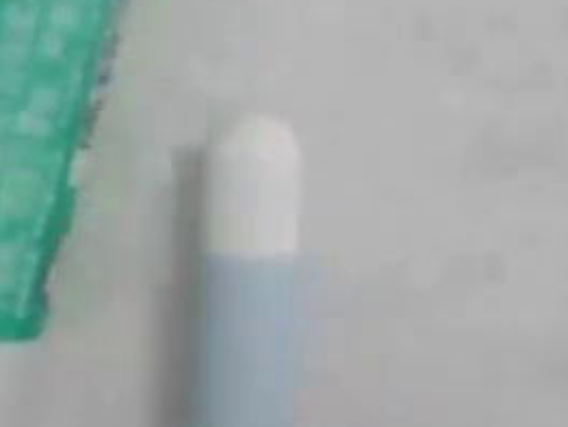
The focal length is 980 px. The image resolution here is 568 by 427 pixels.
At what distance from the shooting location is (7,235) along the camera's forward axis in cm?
11.2

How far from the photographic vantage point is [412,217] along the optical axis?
0.124 metres

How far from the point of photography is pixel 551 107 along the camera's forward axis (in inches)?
4.88

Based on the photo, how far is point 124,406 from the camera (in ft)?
0.407

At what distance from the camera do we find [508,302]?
125 millimetres

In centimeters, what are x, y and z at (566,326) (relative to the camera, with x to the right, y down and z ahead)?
(3.6, 1.4, 12.6)

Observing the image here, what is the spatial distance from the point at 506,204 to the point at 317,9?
0.110ft

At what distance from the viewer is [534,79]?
0.124 meters

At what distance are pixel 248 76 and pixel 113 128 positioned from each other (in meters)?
0.018

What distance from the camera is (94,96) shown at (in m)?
0.115

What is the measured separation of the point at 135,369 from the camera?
124 mm

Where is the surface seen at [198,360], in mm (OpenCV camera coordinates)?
(-11, 19, 124)

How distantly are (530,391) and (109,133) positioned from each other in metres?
0.063
